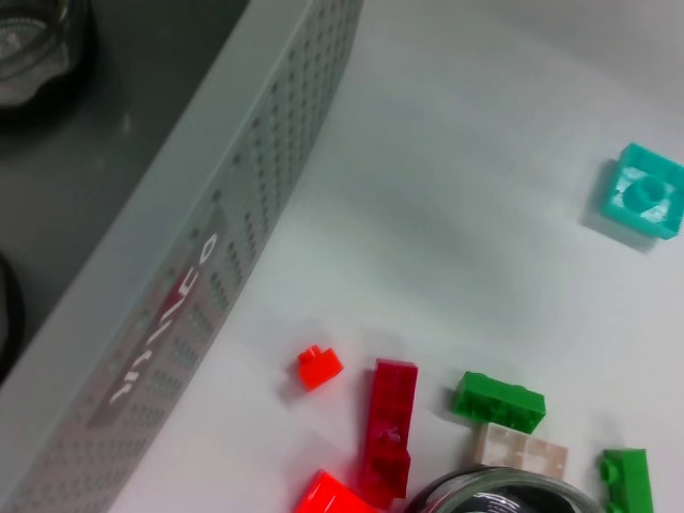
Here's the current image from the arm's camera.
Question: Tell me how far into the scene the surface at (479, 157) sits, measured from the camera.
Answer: Its depth is about 11.0 inches.

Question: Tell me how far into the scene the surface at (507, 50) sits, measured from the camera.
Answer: Its depth is about 11.5 inches.

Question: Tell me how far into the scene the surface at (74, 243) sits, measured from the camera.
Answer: Its depth is about 10.0 inches.

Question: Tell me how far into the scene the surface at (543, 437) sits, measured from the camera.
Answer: Its depth is about 10.0 inches.

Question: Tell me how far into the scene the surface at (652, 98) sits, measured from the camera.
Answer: Its depth is about 11.6 inches.

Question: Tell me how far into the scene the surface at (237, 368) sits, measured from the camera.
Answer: Its depth is about 9.9 inches.

